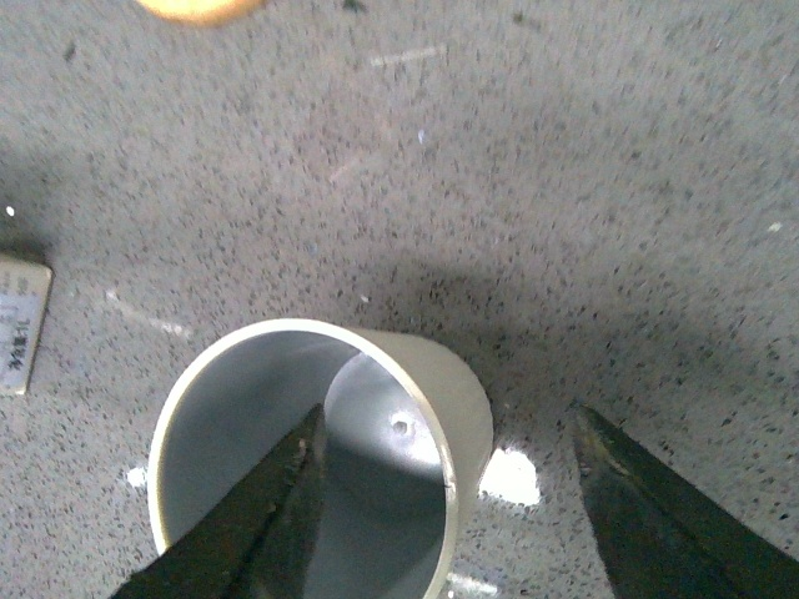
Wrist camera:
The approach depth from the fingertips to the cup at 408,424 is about 76 millimetres.
